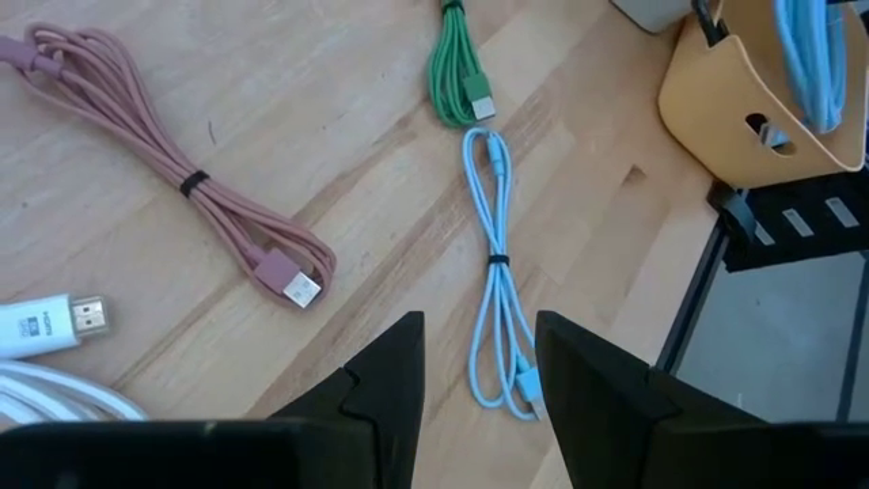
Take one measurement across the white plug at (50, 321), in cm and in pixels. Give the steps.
Actual size ~ 1.9 cm
Endpoints: (46, 298), (55, 349)
Size in the image = sqrt((55 - 46)**2 + (349 - 298)**2) = 52 px
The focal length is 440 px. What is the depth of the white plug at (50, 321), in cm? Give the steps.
Depth = focal length * actual size / size in the image = 440 * 1.9 / 52 = 16.1 cm
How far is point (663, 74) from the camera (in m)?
0.380
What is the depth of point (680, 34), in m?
0.373
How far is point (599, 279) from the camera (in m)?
0.292
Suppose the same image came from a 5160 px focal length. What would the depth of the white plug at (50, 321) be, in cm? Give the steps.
Depth = focal length * actual size / size in the image = 5160 * 1.9 / 52 = 188.5 cm
